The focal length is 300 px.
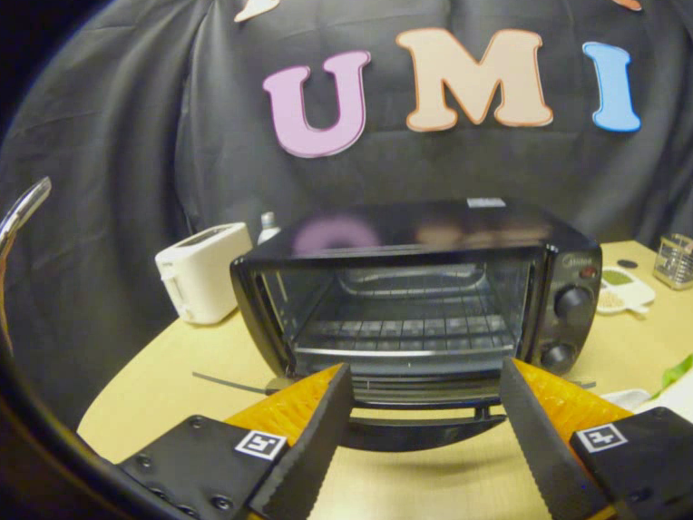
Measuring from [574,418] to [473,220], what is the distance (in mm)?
244

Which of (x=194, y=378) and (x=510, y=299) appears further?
(x=194, y=378)

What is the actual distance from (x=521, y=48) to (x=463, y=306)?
0.69 meters

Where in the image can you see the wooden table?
(422, 503)

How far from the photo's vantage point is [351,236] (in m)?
0.27

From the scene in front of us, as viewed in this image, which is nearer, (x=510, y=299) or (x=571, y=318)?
(x=571, y=318)

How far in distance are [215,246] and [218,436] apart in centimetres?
51.1

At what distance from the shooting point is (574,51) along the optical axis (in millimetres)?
384

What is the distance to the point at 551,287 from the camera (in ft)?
0.61

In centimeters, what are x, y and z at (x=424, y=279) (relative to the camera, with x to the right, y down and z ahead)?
(11.6, 3.5, 43.8)

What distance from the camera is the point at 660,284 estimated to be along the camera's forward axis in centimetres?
32.8

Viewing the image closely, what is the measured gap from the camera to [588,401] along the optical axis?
72mm

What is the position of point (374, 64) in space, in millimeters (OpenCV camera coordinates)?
(27, -529, 565)

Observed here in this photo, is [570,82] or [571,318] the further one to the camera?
[570,82]

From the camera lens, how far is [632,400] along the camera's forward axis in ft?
0.47

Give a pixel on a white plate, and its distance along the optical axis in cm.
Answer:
(629, 398), 14.5 cm

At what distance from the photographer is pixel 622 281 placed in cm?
36.6

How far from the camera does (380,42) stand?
53.3cm

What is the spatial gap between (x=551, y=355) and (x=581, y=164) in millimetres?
622
